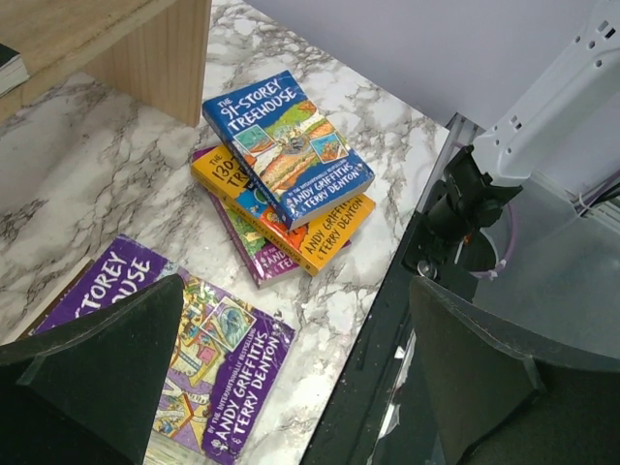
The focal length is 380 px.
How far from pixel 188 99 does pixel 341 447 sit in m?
0.458

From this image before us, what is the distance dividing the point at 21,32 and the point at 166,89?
26.1 cm

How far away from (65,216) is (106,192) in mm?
51

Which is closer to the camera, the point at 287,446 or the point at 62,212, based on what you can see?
the point at 287,446

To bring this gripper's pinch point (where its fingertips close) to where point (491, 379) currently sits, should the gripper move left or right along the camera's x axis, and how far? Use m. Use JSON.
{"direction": "right", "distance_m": 0.045}

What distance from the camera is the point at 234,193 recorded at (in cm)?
44.5

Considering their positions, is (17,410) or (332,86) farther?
(332,86)

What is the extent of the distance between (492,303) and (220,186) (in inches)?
16.06

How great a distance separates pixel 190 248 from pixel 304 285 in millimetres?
142

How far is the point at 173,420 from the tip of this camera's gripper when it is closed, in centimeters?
23.3

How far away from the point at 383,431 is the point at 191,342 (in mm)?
223

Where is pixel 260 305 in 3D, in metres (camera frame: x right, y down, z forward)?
(-0.060, 0.078, 0.432)

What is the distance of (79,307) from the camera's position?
0.327 meters

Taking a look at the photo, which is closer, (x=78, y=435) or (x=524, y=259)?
(x=78, y=435)

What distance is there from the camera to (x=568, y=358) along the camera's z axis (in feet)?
0.229

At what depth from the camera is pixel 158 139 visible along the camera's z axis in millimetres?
508

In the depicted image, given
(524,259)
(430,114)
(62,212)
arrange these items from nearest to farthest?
(62,212), (524,259), (430,114)

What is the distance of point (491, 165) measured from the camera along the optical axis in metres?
0.435

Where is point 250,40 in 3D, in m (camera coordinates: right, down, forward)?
(-0.115, -0.360, 0.690)

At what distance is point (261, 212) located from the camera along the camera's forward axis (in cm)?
44.2

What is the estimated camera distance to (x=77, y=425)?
8.3 cm

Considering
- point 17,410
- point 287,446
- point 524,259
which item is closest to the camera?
point 17,410

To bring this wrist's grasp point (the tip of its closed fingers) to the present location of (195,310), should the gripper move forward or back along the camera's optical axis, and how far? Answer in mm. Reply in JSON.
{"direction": "forward", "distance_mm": 207}

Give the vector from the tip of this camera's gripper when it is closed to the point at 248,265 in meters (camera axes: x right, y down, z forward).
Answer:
(-0.069, 0.015, 0.294)

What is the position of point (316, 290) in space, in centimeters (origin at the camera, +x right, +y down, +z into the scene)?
(0.4, 6.5, 46.6)

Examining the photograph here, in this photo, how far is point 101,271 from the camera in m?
0.345

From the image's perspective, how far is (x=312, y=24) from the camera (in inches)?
29.87
